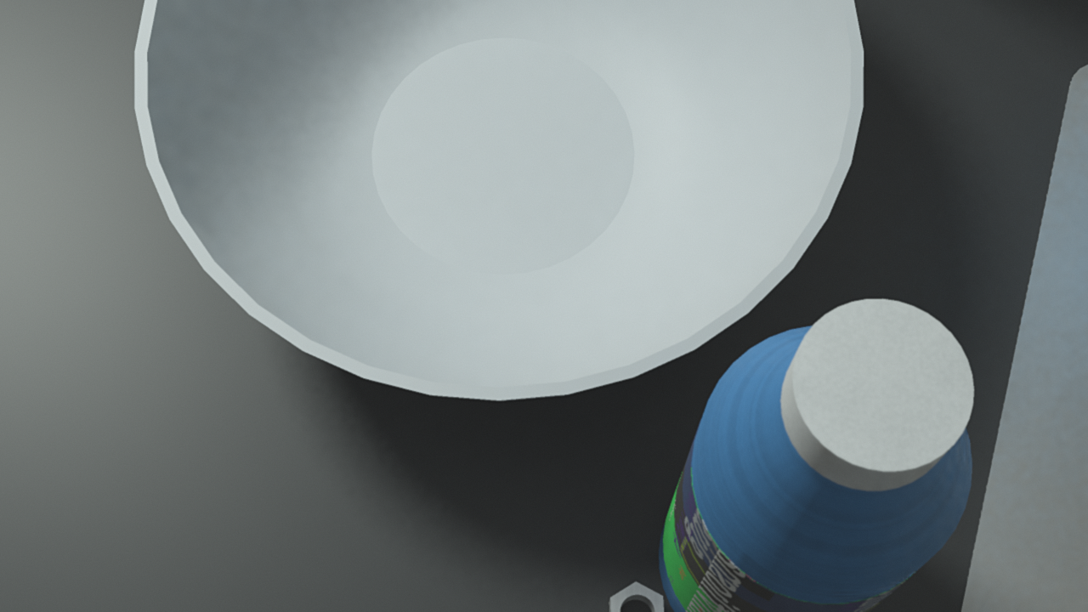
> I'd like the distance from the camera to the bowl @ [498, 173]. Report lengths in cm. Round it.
43
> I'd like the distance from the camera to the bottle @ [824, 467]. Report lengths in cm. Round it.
27
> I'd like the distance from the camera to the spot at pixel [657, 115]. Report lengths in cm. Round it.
43
